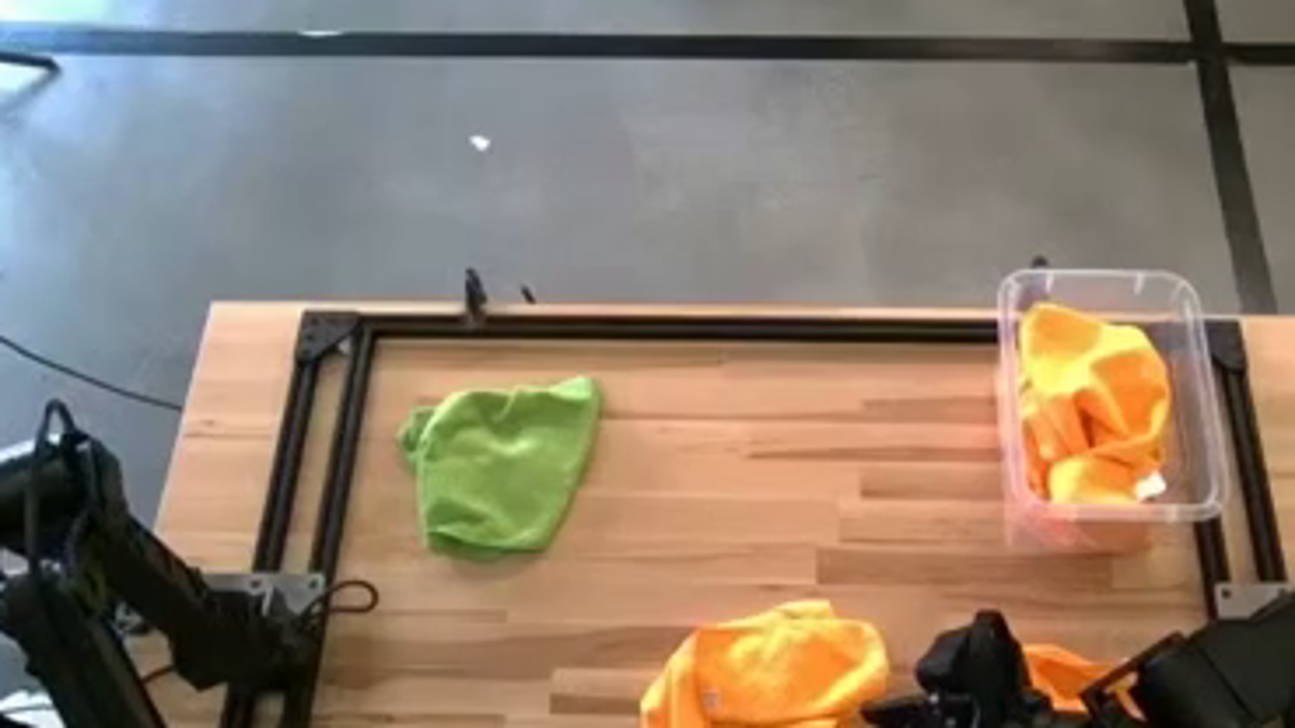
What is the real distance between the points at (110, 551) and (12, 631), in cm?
7.0
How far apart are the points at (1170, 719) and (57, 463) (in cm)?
67.4
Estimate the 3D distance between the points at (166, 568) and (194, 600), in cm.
4.2
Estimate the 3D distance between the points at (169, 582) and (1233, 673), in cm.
71.1
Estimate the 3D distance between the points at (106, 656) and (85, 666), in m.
0.013
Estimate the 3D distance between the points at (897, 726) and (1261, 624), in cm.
25.5
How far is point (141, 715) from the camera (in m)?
0.674
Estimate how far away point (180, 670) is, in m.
0.878
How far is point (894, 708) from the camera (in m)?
0.772
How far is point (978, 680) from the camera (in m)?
0.678
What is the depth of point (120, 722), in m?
0.665
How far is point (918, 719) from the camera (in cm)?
76.7
